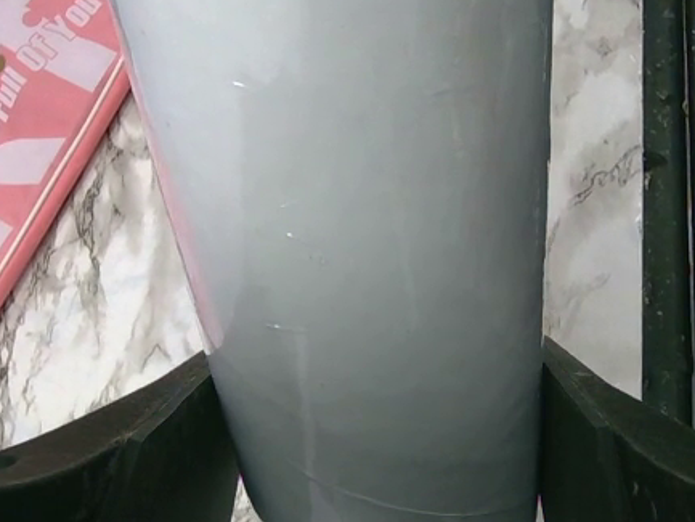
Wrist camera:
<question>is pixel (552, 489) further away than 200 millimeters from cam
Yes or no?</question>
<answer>No.</answer>
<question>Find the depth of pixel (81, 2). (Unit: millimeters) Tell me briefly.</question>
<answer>Close to 399 millimeters.</answer>
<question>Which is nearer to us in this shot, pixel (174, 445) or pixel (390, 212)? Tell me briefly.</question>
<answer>The closer one is pixel (390, 212).</answer>
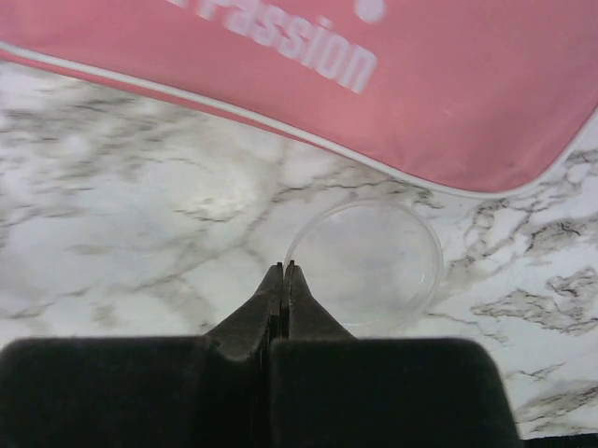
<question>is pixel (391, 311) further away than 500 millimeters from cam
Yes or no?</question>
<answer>No.</answer>
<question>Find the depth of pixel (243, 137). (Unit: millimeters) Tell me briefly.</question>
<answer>Close to 165 millimeters.</answer>
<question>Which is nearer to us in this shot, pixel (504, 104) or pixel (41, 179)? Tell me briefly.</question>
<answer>The closer one is pixel (504, 104).</answer>
